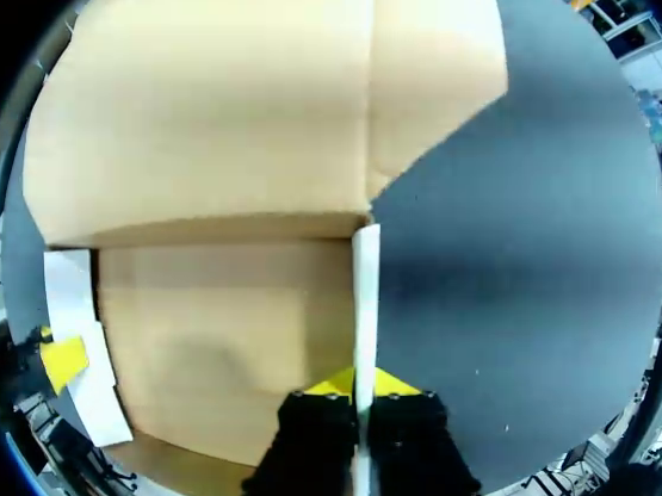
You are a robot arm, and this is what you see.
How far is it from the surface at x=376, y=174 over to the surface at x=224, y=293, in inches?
3.3in
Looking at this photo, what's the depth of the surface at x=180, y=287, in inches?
4.1in
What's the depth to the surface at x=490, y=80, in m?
0.104m
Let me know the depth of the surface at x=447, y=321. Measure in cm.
10.4cm
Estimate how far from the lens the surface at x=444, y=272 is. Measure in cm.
10.4cm
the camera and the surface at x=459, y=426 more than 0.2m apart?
no
